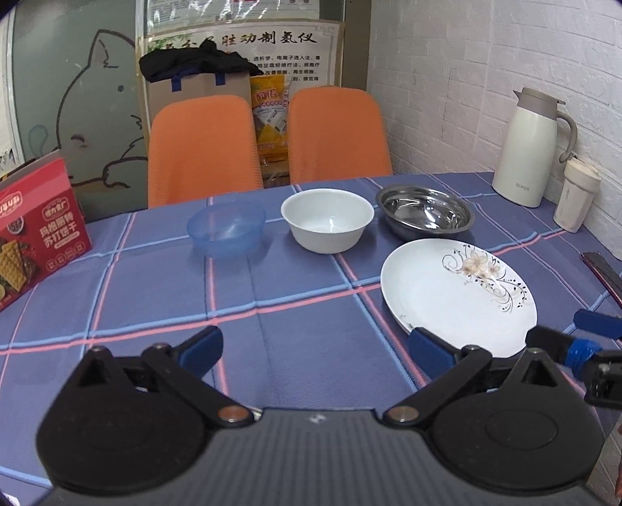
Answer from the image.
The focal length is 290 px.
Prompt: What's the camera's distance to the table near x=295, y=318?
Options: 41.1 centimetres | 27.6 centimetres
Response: 27.6 centimetres

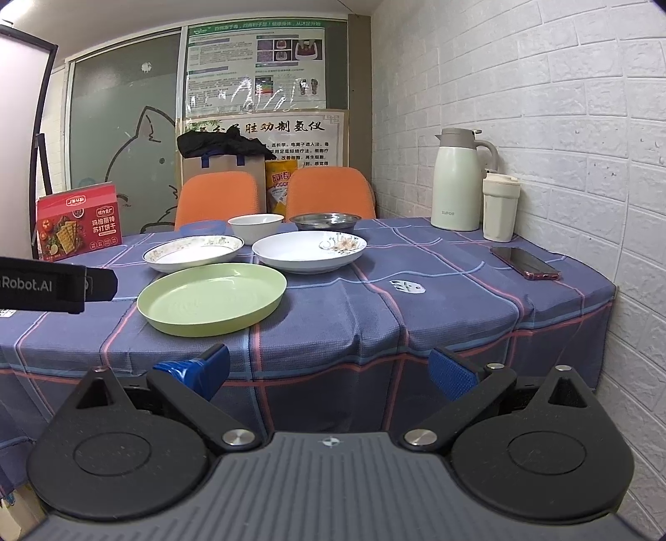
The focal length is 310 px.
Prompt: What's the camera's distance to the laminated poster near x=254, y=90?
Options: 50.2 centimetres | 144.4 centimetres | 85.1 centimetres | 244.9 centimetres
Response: 144.4 centimetres

